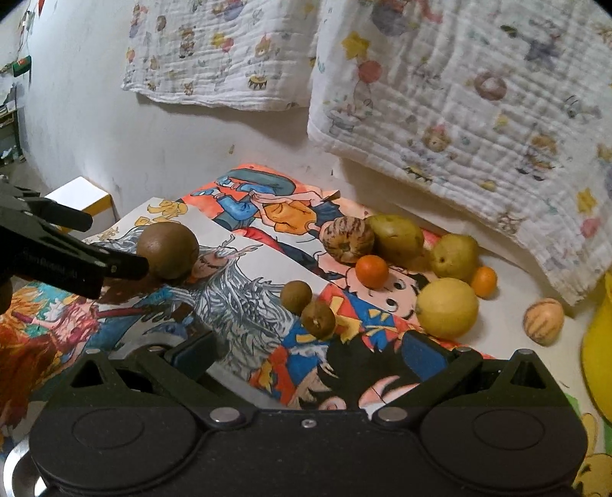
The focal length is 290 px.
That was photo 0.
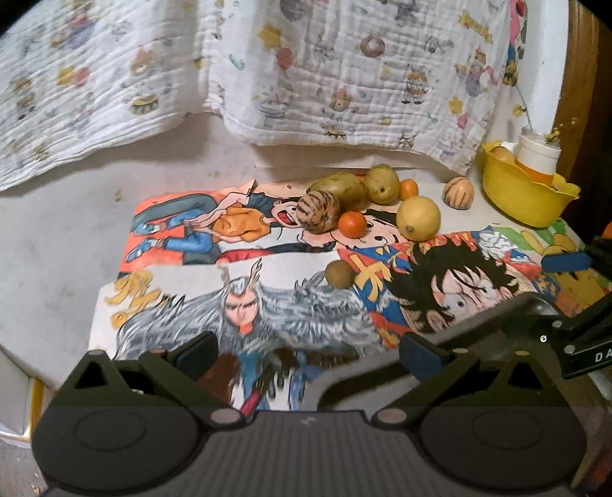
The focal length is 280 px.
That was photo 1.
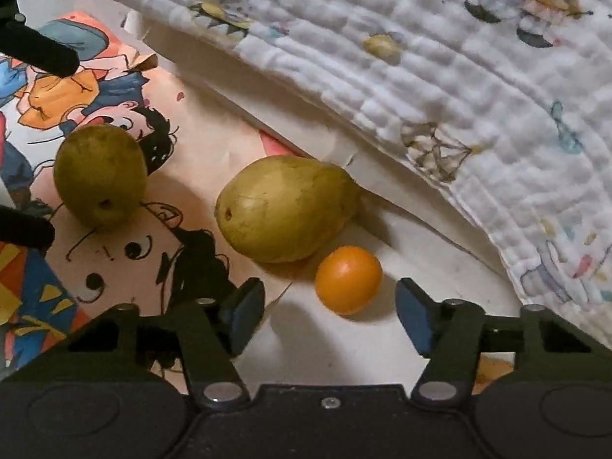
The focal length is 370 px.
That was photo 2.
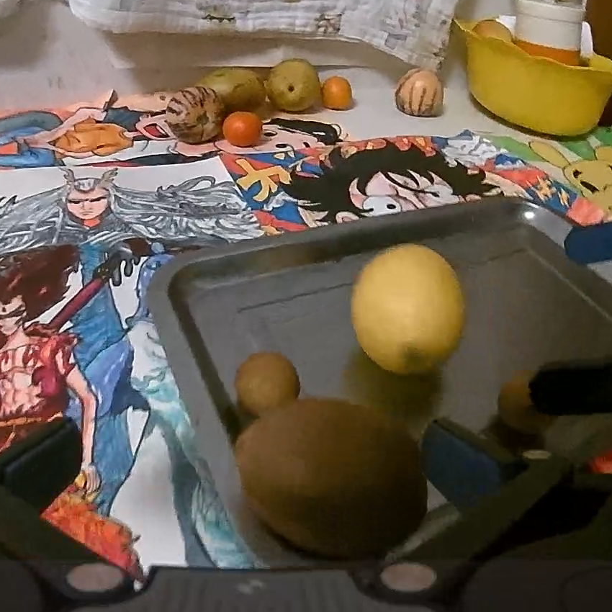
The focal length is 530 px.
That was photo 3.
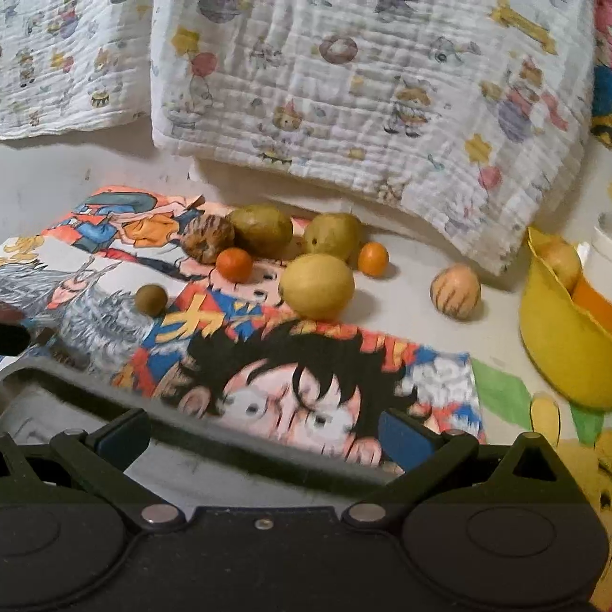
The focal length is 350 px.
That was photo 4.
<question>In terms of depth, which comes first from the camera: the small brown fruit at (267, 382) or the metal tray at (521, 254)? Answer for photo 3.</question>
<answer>the small brown fruit</answer>
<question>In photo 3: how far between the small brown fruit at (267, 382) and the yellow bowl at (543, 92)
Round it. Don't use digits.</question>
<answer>forty-seven centimetres</answer>
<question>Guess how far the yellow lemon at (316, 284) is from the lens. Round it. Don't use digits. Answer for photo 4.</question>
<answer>twenty-seven centimetres</answer>
